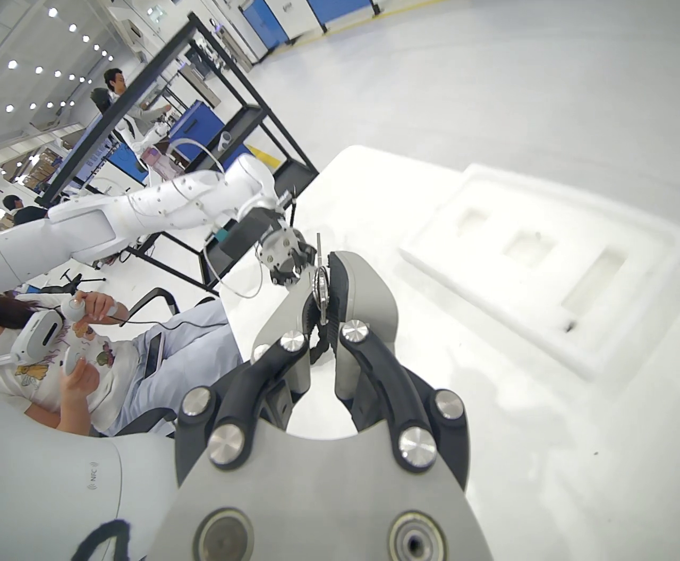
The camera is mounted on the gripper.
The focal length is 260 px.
Looking through the camera, the key at pixel [319, 276] is about 117 mm away.
When the point at [540, 464] and the point at [376, 44] are compared by distance to the camera, the closer is the point at [540, 464].
Out of the point at [404, 84] and the point at [562, 112], the one further from the camera is the point at [404, 84].
The point at [232, 299] appears at a camera distance of 698 mm.
Along the camera's viewing axis, the point at [212, 193] is 425 mm out.
The image puts the point at [493, 269] at a depth of 347 mm.
